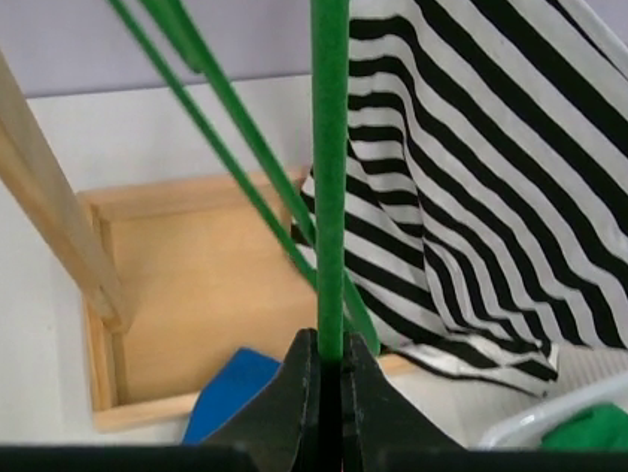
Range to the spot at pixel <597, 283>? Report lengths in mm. about 413 mm
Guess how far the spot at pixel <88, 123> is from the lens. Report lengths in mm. about 690 mm
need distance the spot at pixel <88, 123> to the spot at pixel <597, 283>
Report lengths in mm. about 566 mm
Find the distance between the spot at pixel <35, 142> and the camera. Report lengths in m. about 0.338 m
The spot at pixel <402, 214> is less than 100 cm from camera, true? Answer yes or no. yes
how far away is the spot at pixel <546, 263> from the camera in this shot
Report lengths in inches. about 17.5 in
